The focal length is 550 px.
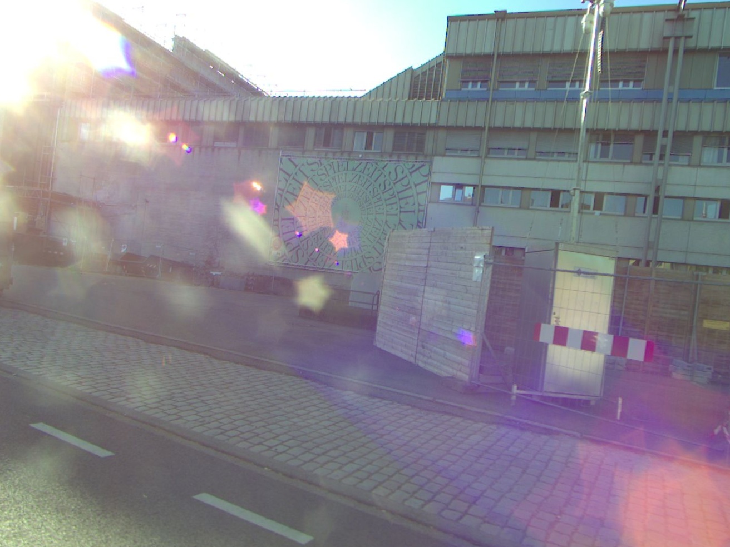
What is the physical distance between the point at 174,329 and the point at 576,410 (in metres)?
7.97

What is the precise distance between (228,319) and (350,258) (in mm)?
17520

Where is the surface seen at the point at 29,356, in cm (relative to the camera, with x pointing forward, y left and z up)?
(766, 465, -112)

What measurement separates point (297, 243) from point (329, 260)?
92.7 inches

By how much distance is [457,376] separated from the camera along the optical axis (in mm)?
8887

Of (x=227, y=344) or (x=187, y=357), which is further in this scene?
(x=227, y=344)

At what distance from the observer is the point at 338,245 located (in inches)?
1247

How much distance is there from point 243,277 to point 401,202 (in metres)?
9.71

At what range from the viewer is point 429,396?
7773 millimetres

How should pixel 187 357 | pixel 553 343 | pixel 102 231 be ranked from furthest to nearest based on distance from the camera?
pixel 102 231, pixel 187 357, pixel 553 343

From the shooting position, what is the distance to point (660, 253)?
84.2ft

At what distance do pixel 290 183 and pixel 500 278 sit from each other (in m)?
20.5

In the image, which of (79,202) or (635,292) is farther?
(79,202)

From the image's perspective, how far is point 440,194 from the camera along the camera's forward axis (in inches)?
1186

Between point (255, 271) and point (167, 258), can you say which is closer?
point (255, 271)

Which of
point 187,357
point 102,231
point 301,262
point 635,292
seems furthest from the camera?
point 102,231

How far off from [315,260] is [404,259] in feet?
69.3

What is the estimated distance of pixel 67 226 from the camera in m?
39.4

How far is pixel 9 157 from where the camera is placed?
41937 millimetres

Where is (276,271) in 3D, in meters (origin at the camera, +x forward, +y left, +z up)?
(33.11, 5.29, 0.10)

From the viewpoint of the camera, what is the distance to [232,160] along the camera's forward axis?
34.8 meters

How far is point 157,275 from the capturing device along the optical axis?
3034cm

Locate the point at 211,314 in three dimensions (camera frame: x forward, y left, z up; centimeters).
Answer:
(1475, 410, -106)
